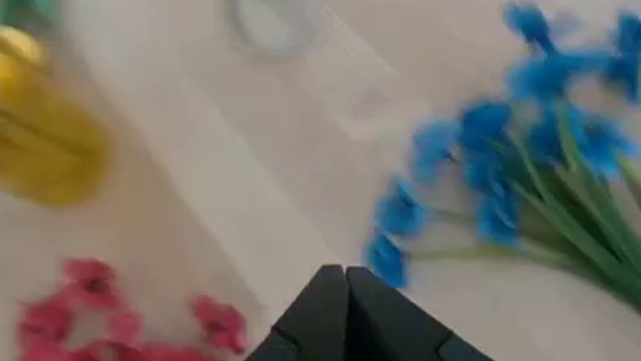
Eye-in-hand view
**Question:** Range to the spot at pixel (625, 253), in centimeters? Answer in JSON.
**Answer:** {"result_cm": 24.9}

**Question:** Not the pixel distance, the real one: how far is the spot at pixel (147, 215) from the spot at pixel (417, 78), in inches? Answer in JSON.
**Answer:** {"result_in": 6.8}

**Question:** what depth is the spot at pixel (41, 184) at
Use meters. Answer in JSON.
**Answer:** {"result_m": 0.271}

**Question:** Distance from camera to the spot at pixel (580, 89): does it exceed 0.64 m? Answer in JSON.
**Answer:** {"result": false}

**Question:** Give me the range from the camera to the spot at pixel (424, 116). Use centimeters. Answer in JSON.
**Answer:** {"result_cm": 29.7}

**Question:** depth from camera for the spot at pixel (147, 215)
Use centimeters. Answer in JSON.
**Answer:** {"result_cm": 29.1}

